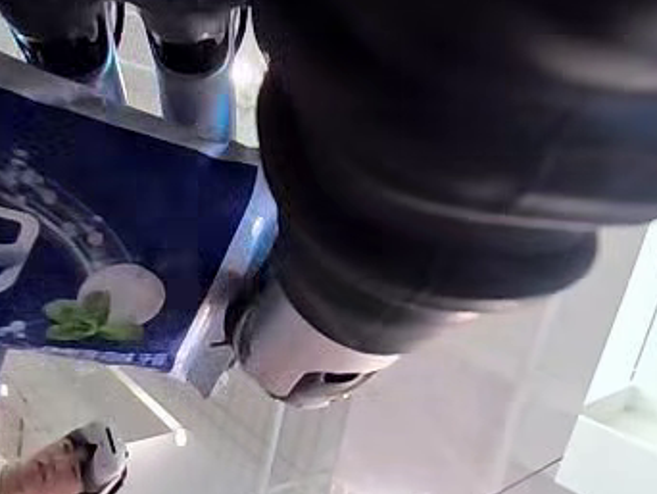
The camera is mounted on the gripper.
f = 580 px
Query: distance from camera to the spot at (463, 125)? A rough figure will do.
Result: Around 0.05 meters.
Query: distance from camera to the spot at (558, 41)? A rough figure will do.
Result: Around 0.05 meters.
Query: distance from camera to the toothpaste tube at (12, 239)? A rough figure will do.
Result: Around 0.10 meters.
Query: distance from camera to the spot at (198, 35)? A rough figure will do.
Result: Around 0.09 meters.
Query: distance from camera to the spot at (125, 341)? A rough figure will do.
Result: Around 0.11 meters.
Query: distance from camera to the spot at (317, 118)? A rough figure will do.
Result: Around 0.06 meters.
